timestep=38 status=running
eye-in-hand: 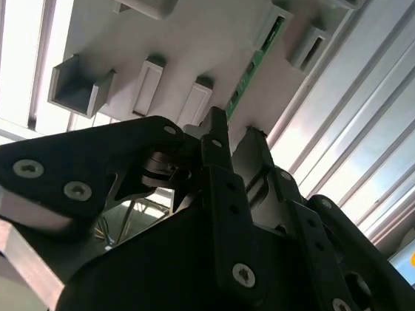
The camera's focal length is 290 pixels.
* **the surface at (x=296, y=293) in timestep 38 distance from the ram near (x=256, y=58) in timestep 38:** 8.3 in
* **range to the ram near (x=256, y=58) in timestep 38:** 9.7 in
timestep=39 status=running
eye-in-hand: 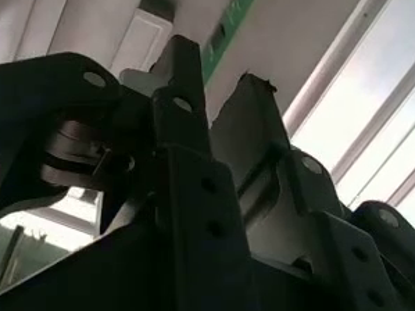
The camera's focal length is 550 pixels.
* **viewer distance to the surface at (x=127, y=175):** 4.5 in
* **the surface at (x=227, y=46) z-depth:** 9.7 in
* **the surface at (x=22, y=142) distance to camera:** 3.9 in
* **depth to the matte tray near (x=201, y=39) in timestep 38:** 9.8 in
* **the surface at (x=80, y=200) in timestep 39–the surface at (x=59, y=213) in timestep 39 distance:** 0.7 in
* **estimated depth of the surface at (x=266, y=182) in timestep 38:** 4.8 in
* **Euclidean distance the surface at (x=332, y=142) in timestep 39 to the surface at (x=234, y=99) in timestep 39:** 6.2 in
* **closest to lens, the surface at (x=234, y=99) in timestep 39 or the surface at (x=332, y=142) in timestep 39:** the surface at (x=234, y=99) in timestep 39
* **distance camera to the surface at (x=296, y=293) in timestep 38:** 2.9 in
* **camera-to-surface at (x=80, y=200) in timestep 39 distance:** 12.7 in
